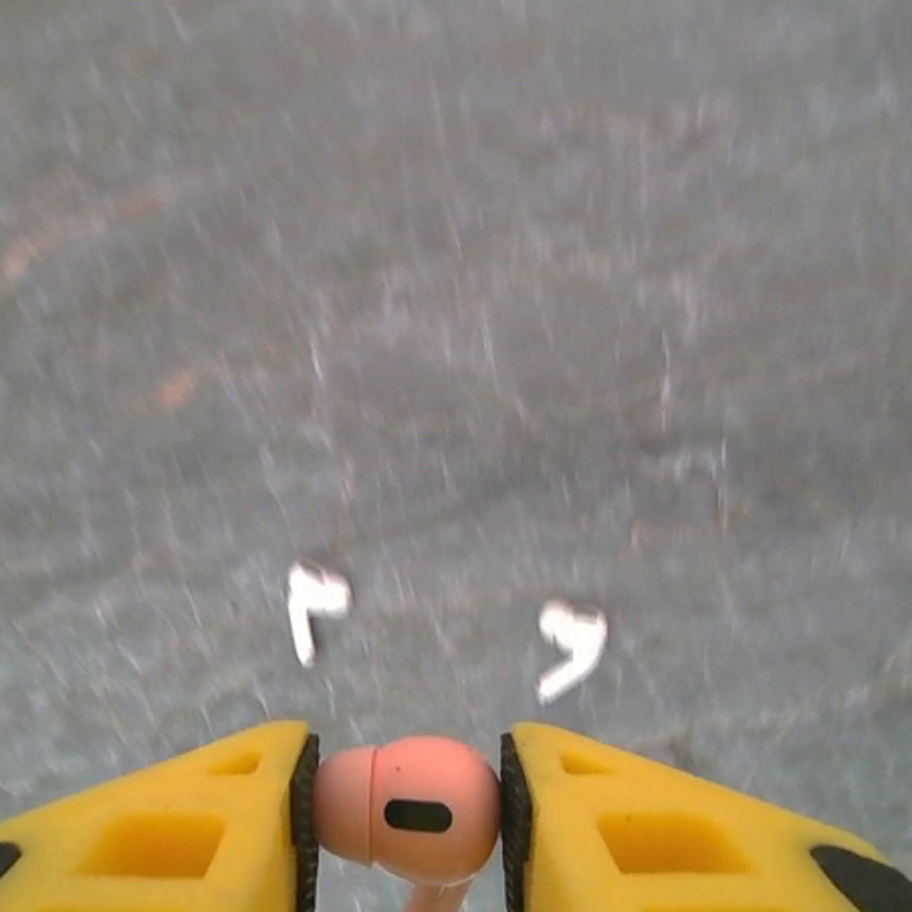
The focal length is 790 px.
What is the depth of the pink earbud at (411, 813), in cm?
8.5
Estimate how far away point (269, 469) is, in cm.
31.0
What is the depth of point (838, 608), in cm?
26.1
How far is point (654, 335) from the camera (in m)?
0.302
